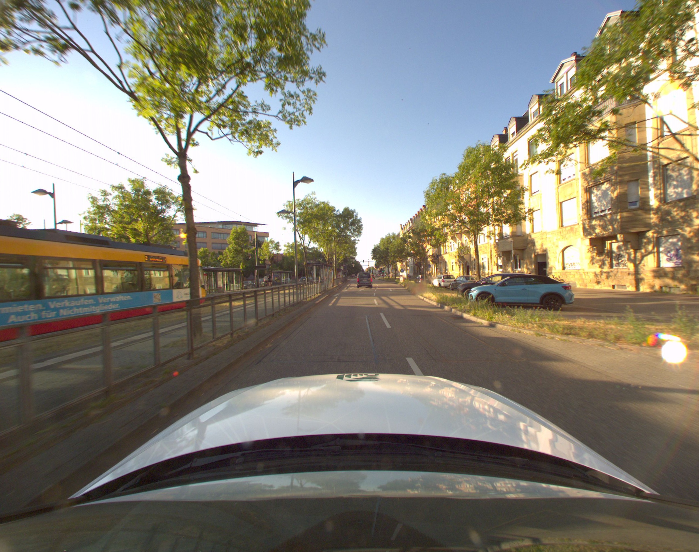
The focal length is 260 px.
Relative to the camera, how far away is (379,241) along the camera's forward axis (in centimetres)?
6892

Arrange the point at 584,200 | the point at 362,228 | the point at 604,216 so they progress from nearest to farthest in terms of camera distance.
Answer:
1. the point at 604,216
2. the point at 584,200
3. the point at 362,228

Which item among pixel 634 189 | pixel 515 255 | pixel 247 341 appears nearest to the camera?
pixel 247 341

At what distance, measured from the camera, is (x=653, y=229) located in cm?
1501

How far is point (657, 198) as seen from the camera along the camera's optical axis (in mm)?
14774

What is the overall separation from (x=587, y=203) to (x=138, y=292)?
26.7 m

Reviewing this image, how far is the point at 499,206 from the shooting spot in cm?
1512

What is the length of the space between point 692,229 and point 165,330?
23214mm

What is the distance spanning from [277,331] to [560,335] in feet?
22.3

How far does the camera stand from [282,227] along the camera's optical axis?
60.7 feet

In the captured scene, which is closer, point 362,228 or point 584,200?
point 584,200

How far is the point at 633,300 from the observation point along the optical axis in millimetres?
12857

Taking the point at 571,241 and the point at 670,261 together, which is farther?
the point at 571,241

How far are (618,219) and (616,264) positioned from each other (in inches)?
133

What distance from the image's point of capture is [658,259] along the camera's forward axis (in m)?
14.9

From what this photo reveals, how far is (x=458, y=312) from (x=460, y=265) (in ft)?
118

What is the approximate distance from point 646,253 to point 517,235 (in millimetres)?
11319

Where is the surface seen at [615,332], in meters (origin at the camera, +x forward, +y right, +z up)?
(5.93, 5.91, -1.29)

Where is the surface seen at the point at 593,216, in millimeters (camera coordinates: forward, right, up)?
(17563, 16096, 3842)

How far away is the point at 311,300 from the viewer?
14.5 meters

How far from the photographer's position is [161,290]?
12240 mm

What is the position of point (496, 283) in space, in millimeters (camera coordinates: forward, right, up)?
(12455, 6790, -407)
